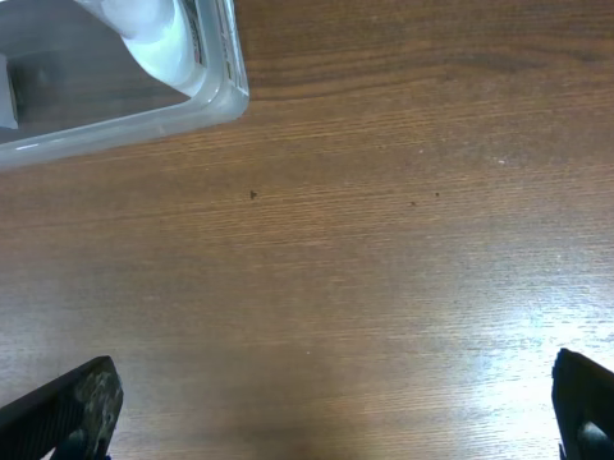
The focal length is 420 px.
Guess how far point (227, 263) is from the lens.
31.6 cm
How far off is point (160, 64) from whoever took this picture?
20.1 cm
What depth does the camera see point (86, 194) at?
32.1 cm
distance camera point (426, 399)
31.4 cm
